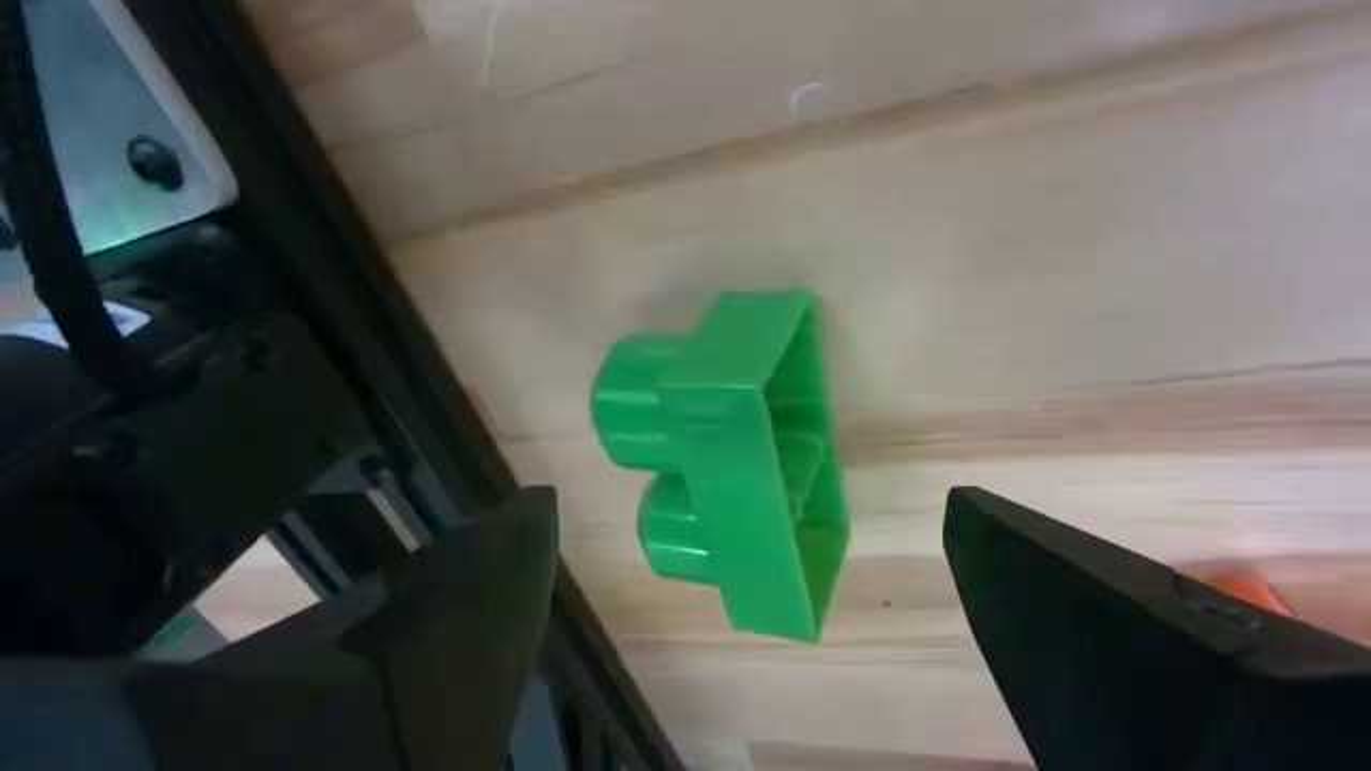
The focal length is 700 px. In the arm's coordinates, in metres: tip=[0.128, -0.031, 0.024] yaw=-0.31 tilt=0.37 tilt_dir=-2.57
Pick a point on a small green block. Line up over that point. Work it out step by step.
Small green block: at (712, 410)
Spot straight below the gripper: (764, 478)
Error right in the image ≈ -0.009 m
Error up in the image ≈ 0.012 m
Image right, in the arm's axes = (cos(yaw), sin(yaw)) = (cos(-0.31), sin(-0.31)) = (0.952, -0.305)
Image up, in the arm's axes = (-sin(yaw), cos(yaw)) = (0.305, 0.952)
Move = error right × image right + error up × image up = -0.009 × (0.952, -0.305) + 0.012 × (0.305, 0.952) = (-0.005, 0.014) m
Target = tip + move = (0.128, -0.031) + (-0.005, 0.014) = (0.123, -0.017) m
Distance to move = √((-0.005)² + 0.014²) = 0.015 m
Already lined up (within 0.02 m)? 0.015 < 0.02, so yes
